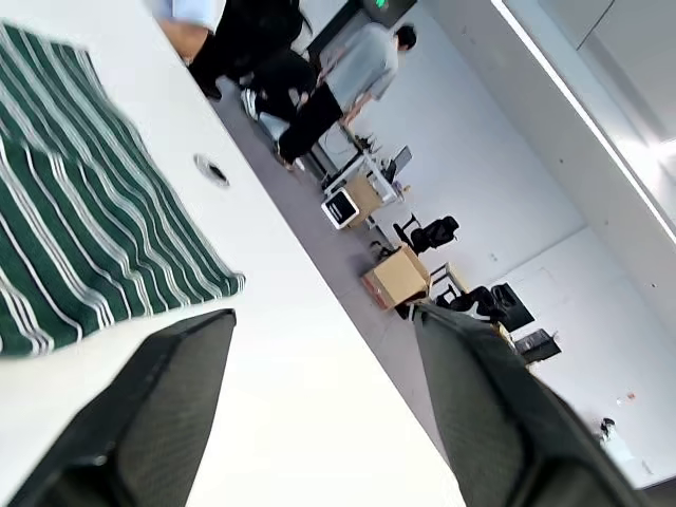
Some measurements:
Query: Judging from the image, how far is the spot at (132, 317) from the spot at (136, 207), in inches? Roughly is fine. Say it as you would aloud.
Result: Five inches
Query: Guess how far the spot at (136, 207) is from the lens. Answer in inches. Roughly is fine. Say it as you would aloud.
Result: Eleven inches
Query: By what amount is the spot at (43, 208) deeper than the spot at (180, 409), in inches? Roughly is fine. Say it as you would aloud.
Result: Six inches
